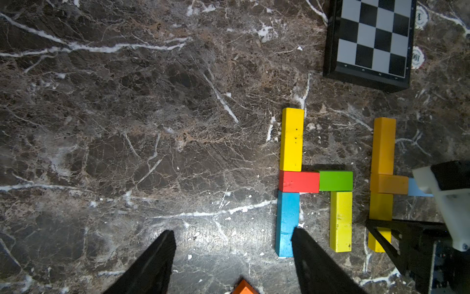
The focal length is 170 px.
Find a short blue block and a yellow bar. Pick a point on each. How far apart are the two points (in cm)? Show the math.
Short blue block: pixel (287, 199), depth ≈ 24.6 cm
Yellow bar: pixel (292, 114), depth ≈ 25.1 cm
Gap in the image plane ≈ 12.0 cm
Depth gap = 25.1 - 24.6 = 0.5 cm
Total distance = √(gap in the image plane² + depth gap²) = √(12.0² + 0.5²) = 12.0 cm
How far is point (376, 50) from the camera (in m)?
0.260
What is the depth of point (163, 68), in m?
0.237
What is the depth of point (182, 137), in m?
0.238
